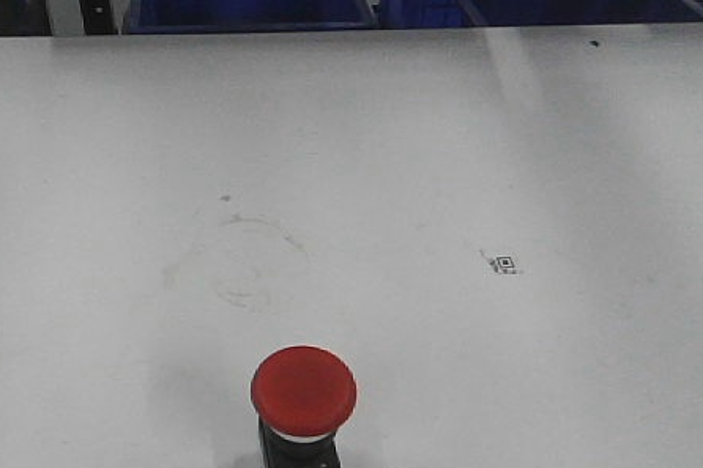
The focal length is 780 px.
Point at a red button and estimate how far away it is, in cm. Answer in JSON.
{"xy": [303, 385], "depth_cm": 28.2}
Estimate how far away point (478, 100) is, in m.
0.515
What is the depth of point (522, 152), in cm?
48.4
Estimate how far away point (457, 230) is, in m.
0.438
